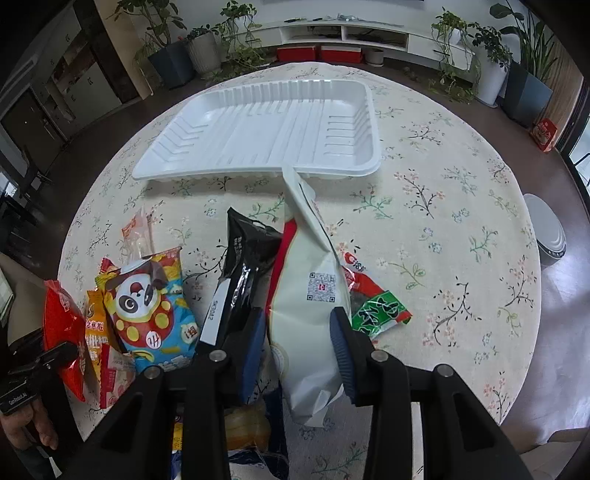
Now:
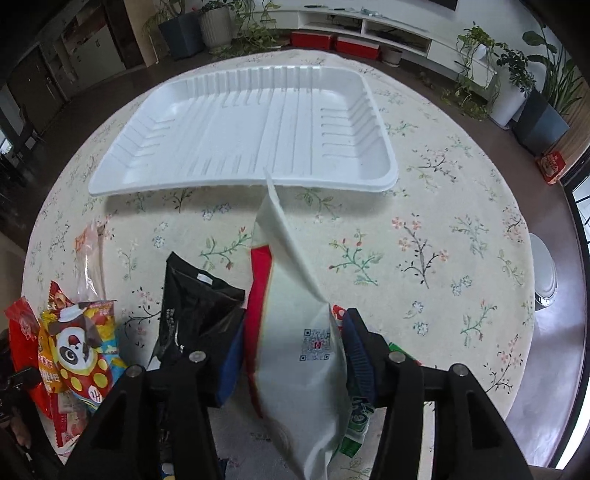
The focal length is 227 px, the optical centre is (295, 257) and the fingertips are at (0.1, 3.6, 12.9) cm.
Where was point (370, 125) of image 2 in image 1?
[365, 125]
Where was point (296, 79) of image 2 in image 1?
[310, 91]
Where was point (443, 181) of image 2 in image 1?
[430, 145]
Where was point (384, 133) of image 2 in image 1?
[373, 121]
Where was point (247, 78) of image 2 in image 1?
[269, 91]
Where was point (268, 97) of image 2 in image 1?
[286, 107]
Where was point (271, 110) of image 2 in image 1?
[287, 118]
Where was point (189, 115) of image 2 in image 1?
[220, 121]
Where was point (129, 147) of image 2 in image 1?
[168, 146]
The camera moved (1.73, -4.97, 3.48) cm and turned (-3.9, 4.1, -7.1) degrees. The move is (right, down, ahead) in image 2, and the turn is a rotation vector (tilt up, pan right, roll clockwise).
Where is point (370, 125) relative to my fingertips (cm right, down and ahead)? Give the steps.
Same point in image 1: (365, 125)
Lens distortion: too large to triangulate
Estimated depth: about 15.7 cm
Right of the camera: about 6.2 cm
Down from the camera: about -10.9 cm
From the fingertips = (right, down, depth) - fingertips = (6.2, -10.9, 15.7) - (0.1, 3.6, 12.9) = (6.1, -14.5, 2.8) cm
Between the fingers? no
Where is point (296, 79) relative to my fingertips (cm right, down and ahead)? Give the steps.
Same point in image 1: (310, 91)
Lens distortion: too large to triangulate
Estimated depth: about 19.3 cm
Right of the camera: about 0.1 cm
Down from the camera: about -19.5 cm
From the fingertips = (right, down, depth) - fingertips = (0.1, -19.5, 19.3) - (0.1, 3.6, 12.9) = (0.0, -23.1, 6.4) cm
Between the fingers? no
